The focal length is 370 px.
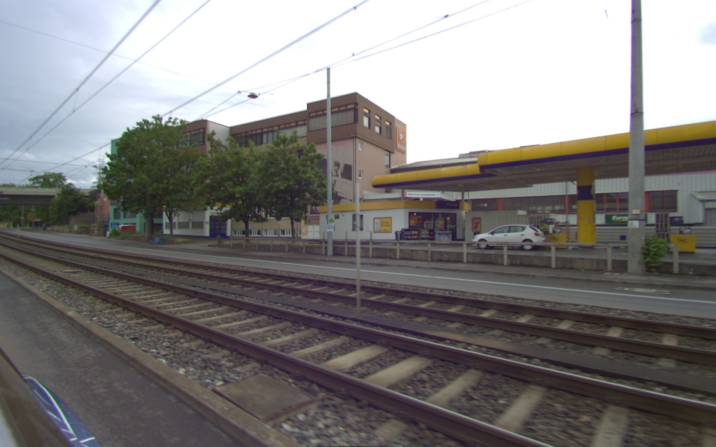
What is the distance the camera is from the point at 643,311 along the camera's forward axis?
7880mm

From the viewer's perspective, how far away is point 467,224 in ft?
96.7

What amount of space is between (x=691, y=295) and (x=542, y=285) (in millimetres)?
3783

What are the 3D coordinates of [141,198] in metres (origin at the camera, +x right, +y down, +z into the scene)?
(-26.81, -2.97, 47.32)

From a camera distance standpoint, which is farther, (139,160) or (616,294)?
(139,160)

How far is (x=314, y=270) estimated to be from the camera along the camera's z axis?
18.3 metres

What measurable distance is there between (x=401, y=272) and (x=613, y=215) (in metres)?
30.7

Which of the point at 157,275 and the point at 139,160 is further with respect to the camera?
the point at 139,160

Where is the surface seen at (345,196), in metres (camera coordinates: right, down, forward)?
(-0.83, -2.83, 41.81)

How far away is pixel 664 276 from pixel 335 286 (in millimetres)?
12186

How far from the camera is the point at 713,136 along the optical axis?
14.4 meters

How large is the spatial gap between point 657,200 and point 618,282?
3003 cm

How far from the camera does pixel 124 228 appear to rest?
6651cm

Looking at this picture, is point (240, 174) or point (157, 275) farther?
point (240, 174)

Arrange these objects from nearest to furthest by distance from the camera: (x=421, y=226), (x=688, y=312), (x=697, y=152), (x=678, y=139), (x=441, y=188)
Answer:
(x=688, y=312), (x=678, y=139), (x=697, y=152), (x=441, y=188), (x=421, y=226)

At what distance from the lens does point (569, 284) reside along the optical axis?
42.4 ft

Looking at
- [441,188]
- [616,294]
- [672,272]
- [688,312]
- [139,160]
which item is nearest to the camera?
[688,312]

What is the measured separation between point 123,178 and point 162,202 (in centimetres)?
479

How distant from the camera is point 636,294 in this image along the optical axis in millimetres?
10807

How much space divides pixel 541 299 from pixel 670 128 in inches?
460

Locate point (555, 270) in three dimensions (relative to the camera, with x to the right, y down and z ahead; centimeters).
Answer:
(863, 200, 1582)

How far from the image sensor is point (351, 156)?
41.5m

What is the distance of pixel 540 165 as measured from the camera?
61.1ft
